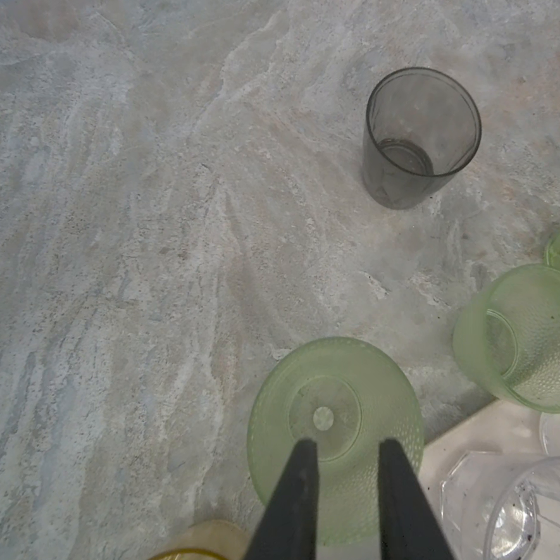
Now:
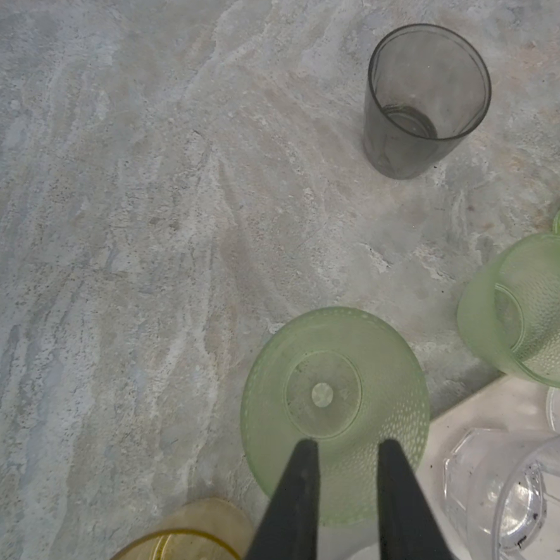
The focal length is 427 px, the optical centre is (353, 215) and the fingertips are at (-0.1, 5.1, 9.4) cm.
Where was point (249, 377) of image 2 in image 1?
[255, 403]
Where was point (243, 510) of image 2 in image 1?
[246, 530]
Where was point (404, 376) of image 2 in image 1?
[400, 402]
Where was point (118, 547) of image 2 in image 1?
out of view
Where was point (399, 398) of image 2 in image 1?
[396, 422]
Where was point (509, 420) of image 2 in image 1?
[504, 442]
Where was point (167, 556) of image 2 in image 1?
out of view
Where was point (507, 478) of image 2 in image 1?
[497, 500]
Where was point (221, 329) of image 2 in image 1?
[226, 355]
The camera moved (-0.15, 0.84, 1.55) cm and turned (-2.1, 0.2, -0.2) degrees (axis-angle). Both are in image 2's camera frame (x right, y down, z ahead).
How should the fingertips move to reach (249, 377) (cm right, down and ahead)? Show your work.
In image 1: (255, 403)
Lens distortion: small
Without the rotation = (255, 403) rotated by (2.1, -0.2, 0.2) degrees = (254, 384)
Parallax in y = 384 − 377 = 7 px, too small to triangulate
Estimated depth ≈ 17.7 cm
Right of the camera ≈ -4.3 cm
Down from the camera ≈ 6.3 cm
Offset = (right, down, depth) − fingertips = (-4.3, 6.3, 17.7) − (-0.1, 5.1, 9.4) = (-4.2, 1.2, 8.3) cm
Between the fingers? no
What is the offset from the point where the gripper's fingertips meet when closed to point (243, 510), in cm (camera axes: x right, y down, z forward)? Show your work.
In image 1: (246, 530)
Lens distortion: small
Without the rotation = (246, 530) rotated by (2.1, -0.2, 0.2) degrees = (246, 506)
Parallax in y = 506 − 510 = -4 px, too small to triangulate
Estimated depth ≈ 24.6 cm
Right of the camera ≈ -6.3 cm
Down from the camera ≈ 15.9 cm
Offset = (right, down, depth) − fingertips = (-6.3, 15.9, 24.6) − (-0.1, 5.1, 9.4) = (-6.2, 10.8, 15.2) cm
Between the fingers? no
